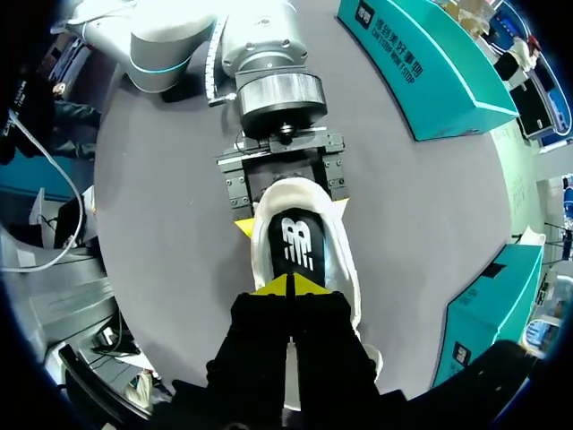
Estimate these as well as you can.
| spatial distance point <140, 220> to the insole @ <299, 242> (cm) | 25.4 |
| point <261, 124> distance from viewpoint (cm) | 12.9 |
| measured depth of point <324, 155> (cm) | 19.5 |
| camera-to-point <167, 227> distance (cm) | 23.5 |
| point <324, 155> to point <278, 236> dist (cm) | 9.8 |
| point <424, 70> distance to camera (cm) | 16.4 |
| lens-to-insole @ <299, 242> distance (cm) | 19.6 |
